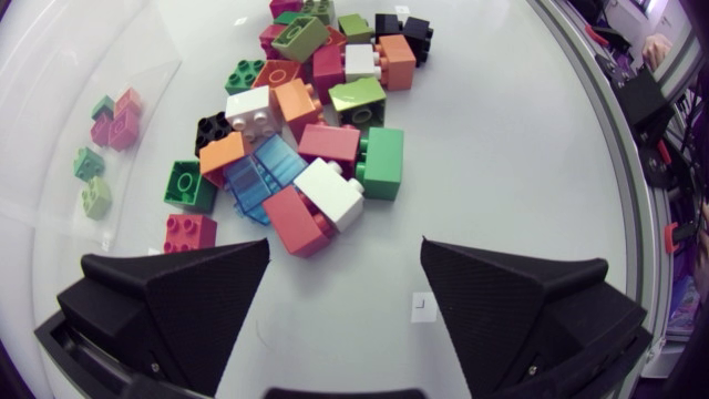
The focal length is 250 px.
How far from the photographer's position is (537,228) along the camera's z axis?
135mm

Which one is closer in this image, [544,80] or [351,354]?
[351,354]

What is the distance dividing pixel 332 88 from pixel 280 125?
0.046 meters

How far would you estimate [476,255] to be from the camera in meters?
0.066

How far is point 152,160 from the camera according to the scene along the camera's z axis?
7.26 inches

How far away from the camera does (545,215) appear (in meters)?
0.137

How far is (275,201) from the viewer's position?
0.411 ft

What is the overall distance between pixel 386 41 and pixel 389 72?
2.6cm

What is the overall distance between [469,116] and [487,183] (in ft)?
0.178

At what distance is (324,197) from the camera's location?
124 mm

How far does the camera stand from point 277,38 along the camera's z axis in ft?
0.548

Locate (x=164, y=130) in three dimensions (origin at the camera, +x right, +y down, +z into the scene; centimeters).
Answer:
(-17.5, -4.9, 19.6)

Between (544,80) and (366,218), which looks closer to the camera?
(366,218)

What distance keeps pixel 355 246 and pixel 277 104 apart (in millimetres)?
112

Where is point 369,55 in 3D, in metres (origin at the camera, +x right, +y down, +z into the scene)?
(0.018, -0.086, 0.158)

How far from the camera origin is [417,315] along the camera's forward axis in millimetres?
126

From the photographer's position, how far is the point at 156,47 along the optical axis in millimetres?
183

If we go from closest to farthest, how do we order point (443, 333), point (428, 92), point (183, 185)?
point (443, 333) → point (183, 185) → point (428, 92)

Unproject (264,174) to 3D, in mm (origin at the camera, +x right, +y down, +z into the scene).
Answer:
(-45, -4, 135)

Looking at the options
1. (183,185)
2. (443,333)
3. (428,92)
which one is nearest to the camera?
(443,333)

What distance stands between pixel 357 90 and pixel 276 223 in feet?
0.299

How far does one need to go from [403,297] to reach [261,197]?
9.7cm

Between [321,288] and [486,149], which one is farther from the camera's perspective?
[486,149]
